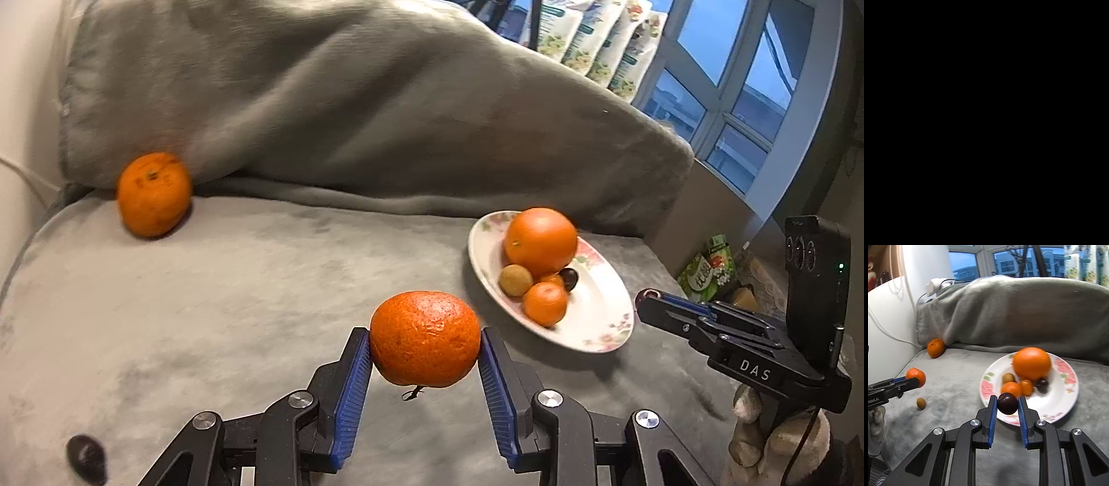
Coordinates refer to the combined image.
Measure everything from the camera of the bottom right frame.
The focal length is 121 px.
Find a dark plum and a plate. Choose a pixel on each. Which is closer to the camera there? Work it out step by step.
Dark plum: pixel (1007, 403), depth ≈ 11.2 cm
Plate: pixel (1068, 400), depth ≈ 17.3 cm
Compare the depths: 11.2 < 17.3
Closer to the camera: dark plum
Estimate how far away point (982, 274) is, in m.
0.799
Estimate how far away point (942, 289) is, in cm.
28.3
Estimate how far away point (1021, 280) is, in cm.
21.1
